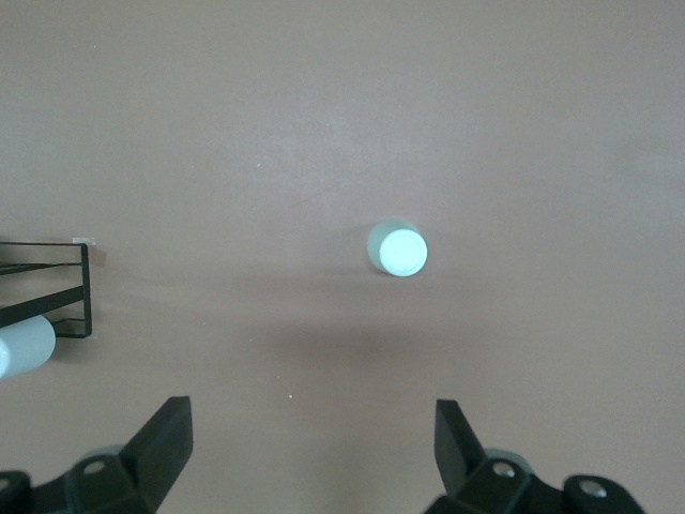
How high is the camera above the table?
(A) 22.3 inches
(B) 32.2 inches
A
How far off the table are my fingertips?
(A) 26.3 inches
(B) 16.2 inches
B
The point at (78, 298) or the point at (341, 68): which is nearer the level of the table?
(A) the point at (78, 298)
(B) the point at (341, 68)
B
